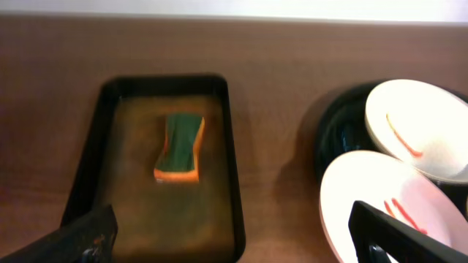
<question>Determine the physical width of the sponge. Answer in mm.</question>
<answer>47 mm wide.</answer>
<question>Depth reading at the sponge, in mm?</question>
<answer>About 295 mm.</answer>
